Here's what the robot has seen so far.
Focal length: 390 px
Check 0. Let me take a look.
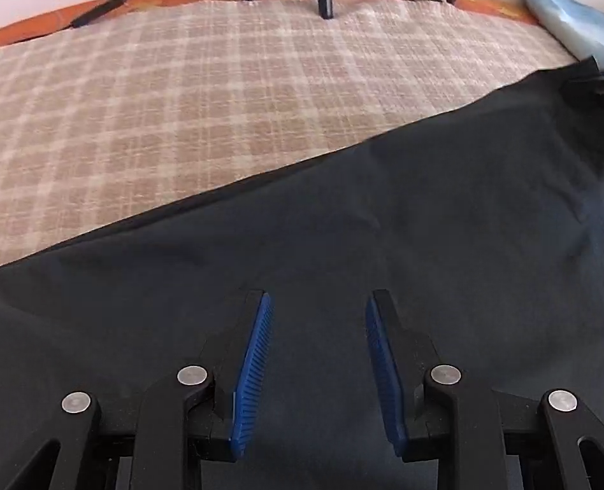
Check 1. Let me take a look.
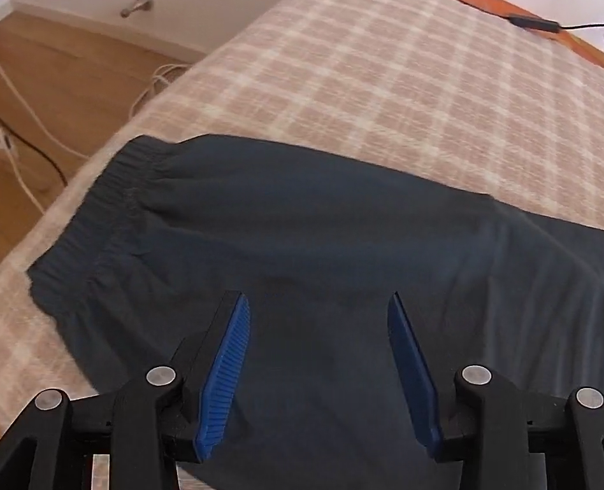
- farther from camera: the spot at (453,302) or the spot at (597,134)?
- the spot at (597,134)
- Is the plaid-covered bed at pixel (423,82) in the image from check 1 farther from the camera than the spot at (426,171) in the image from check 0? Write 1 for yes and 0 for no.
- 1
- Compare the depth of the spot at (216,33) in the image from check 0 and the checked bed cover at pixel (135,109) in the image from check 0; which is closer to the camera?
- the checked bed cover at pixel (135,109) in the image from check 0
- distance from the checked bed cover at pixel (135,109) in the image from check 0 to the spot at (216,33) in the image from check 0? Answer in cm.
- ~11.7 cm
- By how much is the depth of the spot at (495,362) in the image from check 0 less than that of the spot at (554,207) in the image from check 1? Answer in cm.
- 5.7 cm
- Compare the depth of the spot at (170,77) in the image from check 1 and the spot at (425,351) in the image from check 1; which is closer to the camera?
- the spot at (425,351) in the image from check 1
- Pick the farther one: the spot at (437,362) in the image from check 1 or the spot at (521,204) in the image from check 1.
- the spot at (521,204) in the image from check 1
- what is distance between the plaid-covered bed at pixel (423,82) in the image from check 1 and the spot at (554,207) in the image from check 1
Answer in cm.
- ~14.1 cm
